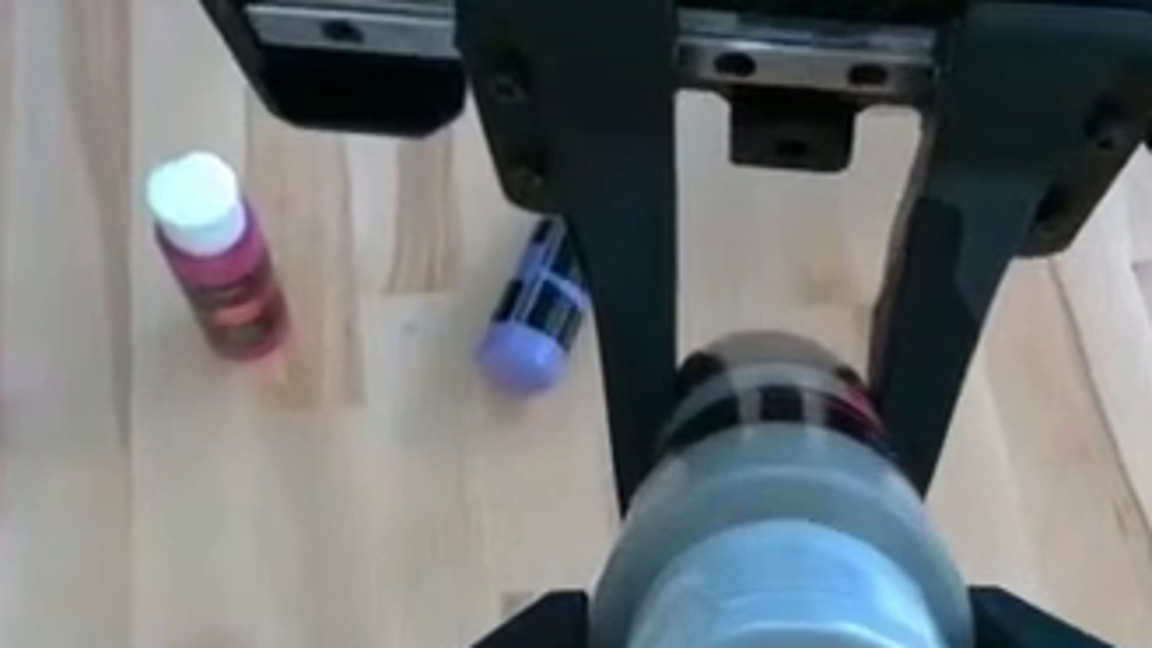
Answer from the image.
Is it false that the paint bottle @ (211, 236) sits right of the photo's centre? -> yes
Which side of the paint bottle @ (211, 236), right or left from the camera's view, is nearer to the purple bottle @ (544, 299) for a hand to reach in? -> right
